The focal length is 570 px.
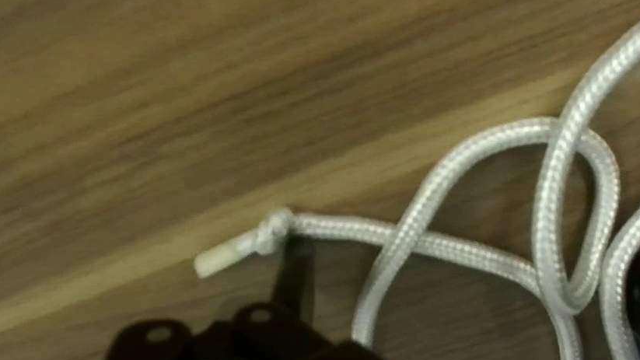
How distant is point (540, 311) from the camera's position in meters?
0.183

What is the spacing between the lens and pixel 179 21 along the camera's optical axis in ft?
0.488

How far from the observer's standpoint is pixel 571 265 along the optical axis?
172 mm

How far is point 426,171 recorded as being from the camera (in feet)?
0.536

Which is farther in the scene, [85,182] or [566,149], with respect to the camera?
[85,182]

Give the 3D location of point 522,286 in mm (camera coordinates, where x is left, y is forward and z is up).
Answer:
(-65, 179, -34)

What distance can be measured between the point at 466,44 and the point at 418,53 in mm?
13

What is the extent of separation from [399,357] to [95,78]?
0.129 meters

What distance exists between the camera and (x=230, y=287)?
18.4 centimetres

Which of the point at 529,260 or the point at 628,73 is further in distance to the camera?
the point at 529,260

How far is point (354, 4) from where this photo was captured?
0.145 meters

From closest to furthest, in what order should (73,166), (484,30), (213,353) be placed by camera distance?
(213,353)
(484,30)
(73,166)

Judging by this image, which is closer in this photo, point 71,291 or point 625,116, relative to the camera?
point 625,116

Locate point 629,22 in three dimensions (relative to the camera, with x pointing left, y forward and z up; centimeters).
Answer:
(-8.0, 14.3, 4.1)

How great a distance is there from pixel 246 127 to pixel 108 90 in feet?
0.123

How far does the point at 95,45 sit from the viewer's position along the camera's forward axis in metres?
0.152

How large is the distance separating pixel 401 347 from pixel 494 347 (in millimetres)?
32

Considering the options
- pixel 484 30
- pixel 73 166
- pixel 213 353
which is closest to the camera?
pixel 213 353

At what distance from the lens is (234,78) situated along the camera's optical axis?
0.506ft

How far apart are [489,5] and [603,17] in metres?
0.030

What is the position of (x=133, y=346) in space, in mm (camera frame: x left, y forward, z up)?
(34, 106, -30)

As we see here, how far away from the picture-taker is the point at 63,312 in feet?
0.625

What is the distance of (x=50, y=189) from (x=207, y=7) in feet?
0.236
